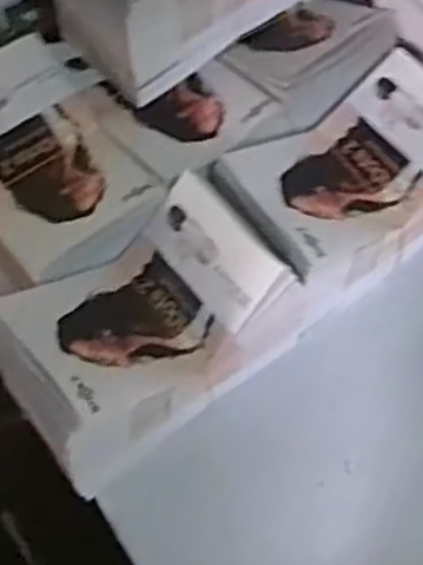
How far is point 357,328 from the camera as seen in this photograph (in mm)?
567

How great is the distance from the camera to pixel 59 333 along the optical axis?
1.559ft

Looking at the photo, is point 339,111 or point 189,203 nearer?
point 189,203

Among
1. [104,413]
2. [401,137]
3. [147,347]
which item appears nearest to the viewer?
[104,413]

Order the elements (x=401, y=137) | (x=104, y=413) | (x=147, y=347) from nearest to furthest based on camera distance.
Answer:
(x=104, y=413) → (x=147, y=347) → (x=401, y=137)

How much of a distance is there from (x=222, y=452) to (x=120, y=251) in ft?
0.487

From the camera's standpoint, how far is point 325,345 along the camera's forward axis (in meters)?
0.565

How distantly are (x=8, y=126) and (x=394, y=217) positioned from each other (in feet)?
0.900

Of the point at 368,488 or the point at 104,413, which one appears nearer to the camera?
the point at 104,413

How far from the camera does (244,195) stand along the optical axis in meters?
0.521

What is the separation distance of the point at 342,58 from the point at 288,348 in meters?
0.209

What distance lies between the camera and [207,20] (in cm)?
57.1

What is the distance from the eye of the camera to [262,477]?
0.541m

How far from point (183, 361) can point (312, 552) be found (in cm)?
15.0

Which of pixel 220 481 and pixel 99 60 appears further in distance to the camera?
pixel 99 60

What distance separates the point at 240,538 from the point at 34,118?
1.039ft

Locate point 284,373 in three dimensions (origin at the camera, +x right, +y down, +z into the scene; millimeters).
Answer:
(50, 62, 561)

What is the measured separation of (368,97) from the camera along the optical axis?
0.571 meters

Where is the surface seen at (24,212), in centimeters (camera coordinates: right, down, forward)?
(-12.3, -4.6, 54.4)

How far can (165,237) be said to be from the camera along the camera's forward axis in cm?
52.7

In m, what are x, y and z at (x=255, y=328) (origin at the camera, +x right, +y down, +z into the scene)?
(0.027, 0.028, 0.499)

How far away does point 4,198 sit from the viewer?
55.5cm

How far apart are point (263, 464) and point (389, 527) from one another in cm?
9.0
